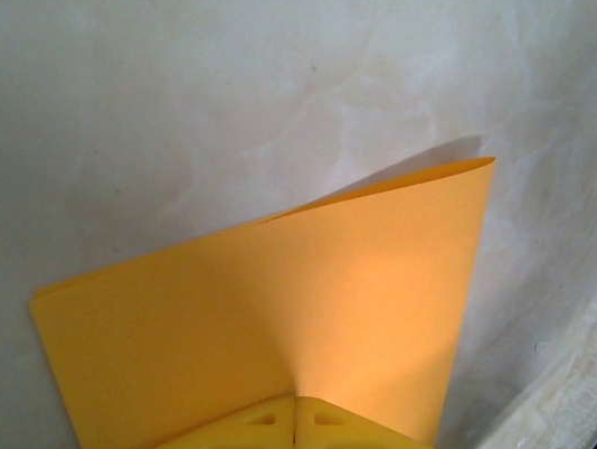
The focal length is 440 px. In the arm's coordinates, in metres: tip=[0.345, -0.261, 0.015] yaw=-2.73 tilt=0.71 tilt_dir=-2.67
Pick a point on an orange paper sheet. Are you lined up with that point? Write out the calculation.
Orange paper sheet: at (331, 299)
Spot straight below the gripper: (291, 417)
Error right in the image ~ 0.008 m
Error up in the image ~ 0.027 m
Image right, in the arm's axes = (cos(yaw), sin(yaw)) = (cos(-2.73), sin(-2.73)) = (-0.916, -0.400)
Image up, in the arm's axes = (-sin(yaw), cos(yaw)) = (0.400, -0.916)
Move = error right * image right + error up * image up = 0.008 * (-0.916, -0.400) + 0.027 * (0.400, -0.916) = (0.003, -0.028) m
Goal = tip + move = (0.345, -0.261) + (0.003, -0.028) = (0.348, -0.289) m
Distance to move = sqrt(0.003**2 + (-0.028)**2) = 0.028 m
Lined up (within 0.02 m)? 0.028 >= 0.02, so no
